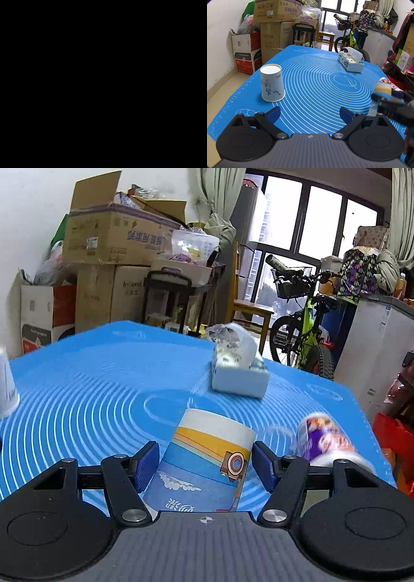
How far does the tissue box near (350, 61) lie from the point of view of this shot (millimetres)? 396 mm.
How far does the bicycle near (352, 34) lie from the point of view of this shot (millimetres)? 1142 mm.
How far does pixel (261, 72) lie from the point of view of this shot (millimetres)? 190 mm.
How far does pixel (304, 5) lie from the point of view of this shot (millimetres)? 854 mm.
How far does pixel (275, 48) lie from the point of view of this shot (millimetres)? 792 mm.
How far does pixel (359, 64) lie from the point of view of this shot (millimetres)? 397 mm.
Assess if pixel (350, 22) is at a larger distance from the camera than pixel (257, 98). Yes.
